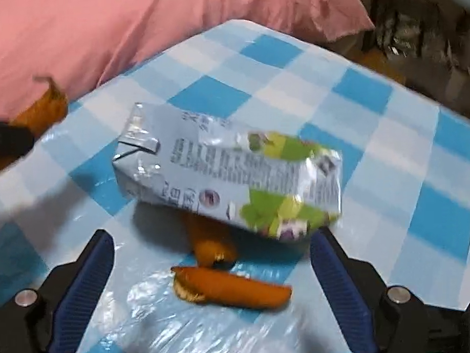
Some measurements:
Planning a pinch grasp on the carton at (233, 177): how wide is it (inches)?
2.3 inches
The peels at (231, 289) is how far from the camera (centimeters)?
15.7 centimeters
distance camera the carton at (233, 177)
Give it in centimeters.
17.7 centimeters
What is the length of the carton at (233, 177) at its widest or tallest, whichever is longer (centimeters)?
13.2 centimeters
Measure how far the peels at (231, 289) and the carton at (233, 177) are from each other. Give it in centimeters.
6.3 centimeters
